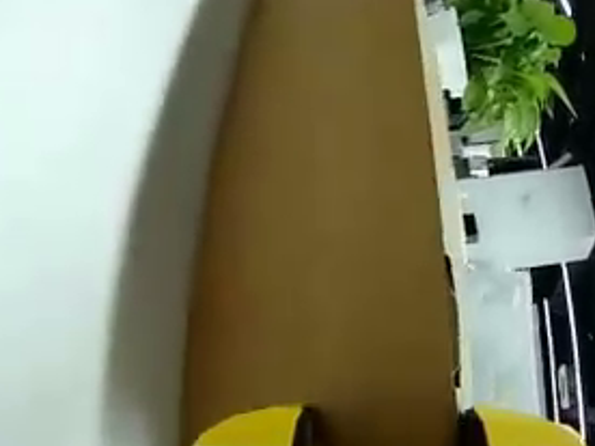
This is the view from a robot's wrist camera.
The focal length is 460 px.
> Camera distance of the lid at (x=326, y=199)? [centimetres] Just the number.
15.0
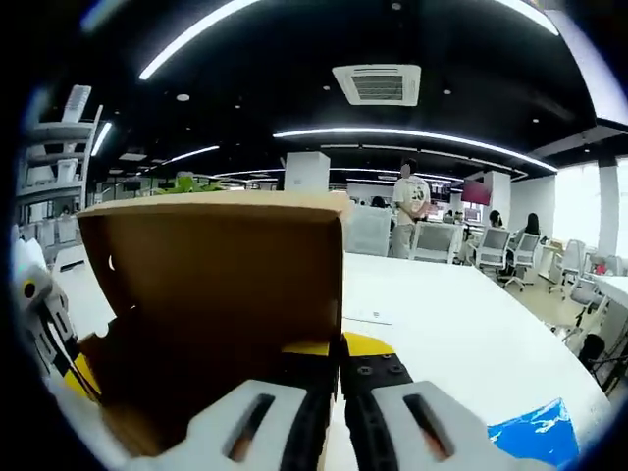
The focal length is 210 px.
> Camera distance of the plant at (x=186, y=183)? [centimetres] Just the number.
56.1
